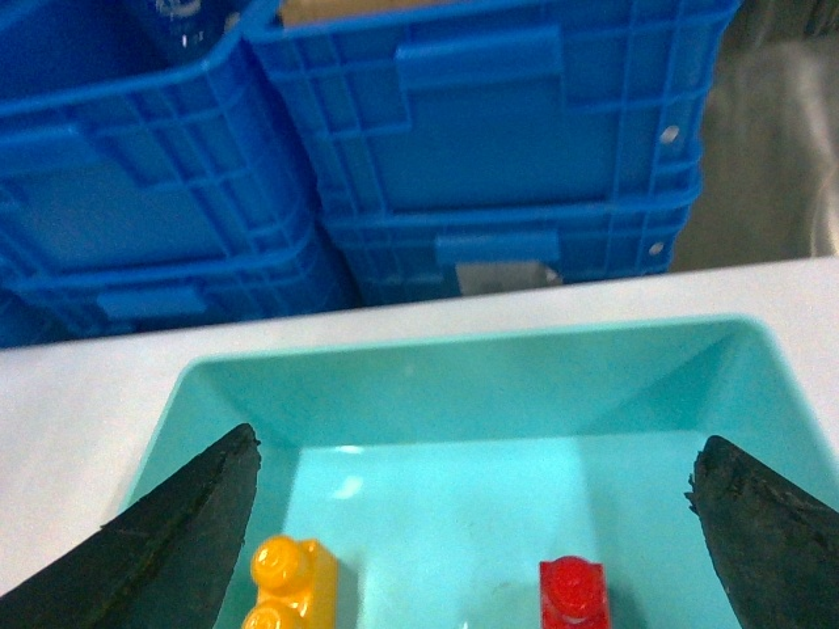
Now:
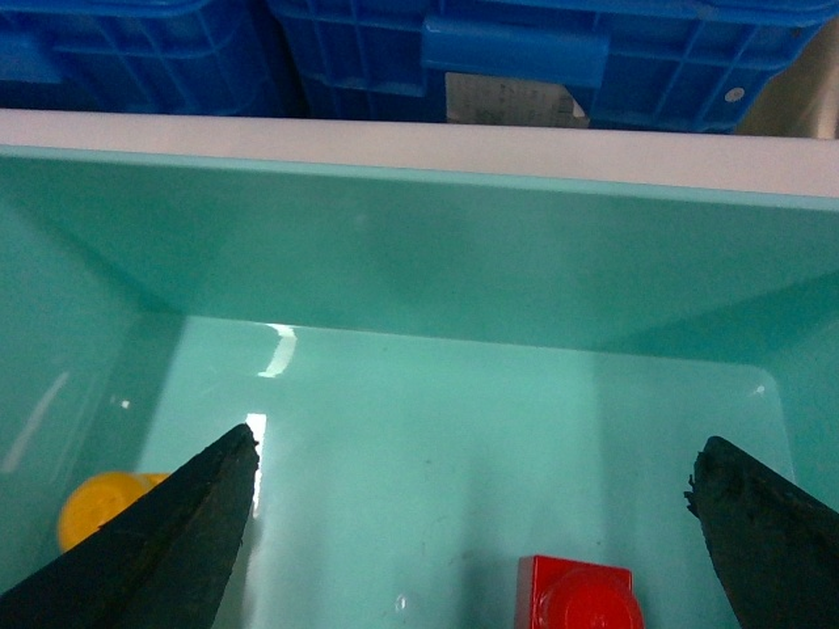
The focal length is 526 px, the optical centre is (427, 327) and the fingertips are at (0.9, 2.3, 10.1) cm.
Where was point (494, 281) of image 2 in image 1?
[499, 397]
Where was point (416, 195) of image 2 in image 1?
[439, 353]
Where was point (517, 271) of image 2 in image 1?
[512, 389]
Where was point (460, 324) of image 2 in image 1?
[483, 430]
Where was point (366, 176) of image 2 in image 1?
[410, 347]
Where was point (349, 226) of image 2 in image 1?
[400, 376]
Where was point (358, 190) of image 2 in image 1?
[402, 354]
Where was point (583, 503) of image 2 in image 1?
[580, 539]
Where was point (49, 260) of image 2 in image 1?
[228, 419]
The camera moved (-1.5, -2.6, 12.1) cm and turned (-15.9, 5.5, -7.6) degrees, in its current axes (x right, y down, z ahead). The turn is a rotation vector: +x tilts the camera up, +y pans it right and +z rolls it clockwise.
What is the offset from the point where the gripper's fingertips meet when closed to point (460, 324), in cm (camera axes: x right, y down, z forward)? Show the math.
In image 1: (483, 430)
Lens distortion: small
Without the rotation = (483, 430) rotated by (15.9, -5.5, 7.6) degrees = (427, 286)
Disparity in y = 286 - 324 = -38 px
Pixels from centre = 286 - 327 = -41 px
Depth = (focal length * move down - pixels from centre * move ahead) / disparity = (526 * (-2.6) - (-41) * 12.1) / (-38) = (-1367.6 - (-496.1)) / (-38) = -871.5 / (-38) = 22.9 cm
Right of the camera = (x - centre x) * depth / focal length = (460 - 427) * 22.9 / 526 = 1.4 cm
Down from the camera = (y - centre y) * depth / focal length = (324 - 327) * 22.9 / 526 = -0.1 cm
Offset = (right, down, depth) - fingertips = (1.4, -0.1, 22.9) - (0.9, 2.3, 10.1) = (0.5, -2.4, 12.8) cm
Would closing now pinch that exact spot? no
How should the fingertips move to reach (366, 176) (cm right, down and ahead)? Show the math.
In image 1: (410, 347)
Lens distortion: small, but there's too little parallax to triangulate reliably
Depth by eye: about 15.7 cm
Right of the camera = (x - centre x) * depth / focal length = (366 - 427) * 15.7 / 526 = -1.8 cm
Down from the camera = (y - centre y) * depth / focal length = (176 - 327) * 15.7 / 526 = -4.5 cm
Offset = (right, down, depth) - fingertips = (-1.8, -4.5, 15.7) - (0.9, 2.3, 10.1) = (-2.7, -6.8, 5.6) cm
Would closing now pinch that exact spot? no
